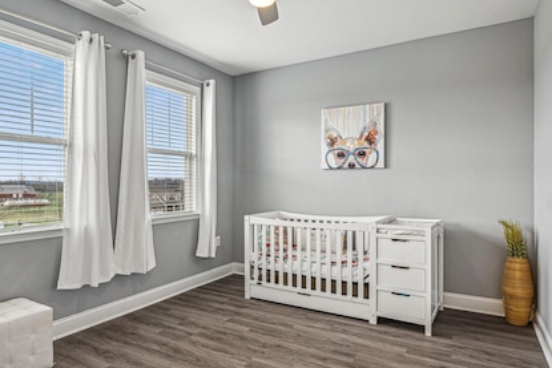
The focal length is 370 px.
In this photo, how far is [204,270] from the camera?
419 centimetres

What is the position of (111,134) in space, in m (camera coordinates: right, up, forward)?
(-1.43, 0.42, 3.02)

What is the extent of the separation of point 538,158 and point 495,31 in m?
1.20

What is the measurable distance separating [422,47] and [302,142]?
4.98 feet

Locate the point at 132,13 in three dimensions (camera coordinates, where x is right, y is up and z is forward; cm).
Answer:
(-120, 140, 291)

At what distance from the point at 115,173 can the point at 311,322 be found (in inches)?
83.2

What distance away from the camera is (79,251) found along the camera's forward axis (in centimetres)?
264

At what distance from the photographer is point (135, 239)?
3149 mm

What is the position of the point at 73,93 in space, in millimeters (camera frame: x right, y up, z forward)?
(-1559, 693, 2666)

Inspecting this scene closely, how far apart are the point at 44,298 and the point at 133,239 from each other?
82cm

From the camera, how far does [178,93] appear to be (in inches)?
153

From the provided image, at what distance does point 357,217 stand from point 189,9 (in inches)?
101

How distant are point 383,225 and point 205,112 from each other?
2.28 meters

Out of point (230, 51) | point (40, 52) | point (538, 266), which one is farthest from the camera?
point (230, 51)

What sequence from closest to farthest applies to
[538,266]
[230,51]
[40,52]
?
1. [40,52]
2. [538,266]
3. [230,51]

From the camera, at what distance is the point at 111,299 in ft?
9.95

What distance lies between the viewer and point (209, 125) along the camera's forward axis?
4112mm

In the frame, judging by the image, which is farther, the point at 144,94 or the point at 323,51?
the point at 323,51

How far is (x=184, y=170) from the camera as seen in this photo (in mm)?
3981

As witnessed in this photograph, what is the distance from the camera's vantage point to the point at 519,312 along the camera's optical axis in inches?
121

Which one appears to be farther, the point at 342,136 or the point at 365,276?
the point at 342,136

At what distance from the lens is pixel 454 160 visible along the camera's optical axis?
3.58m
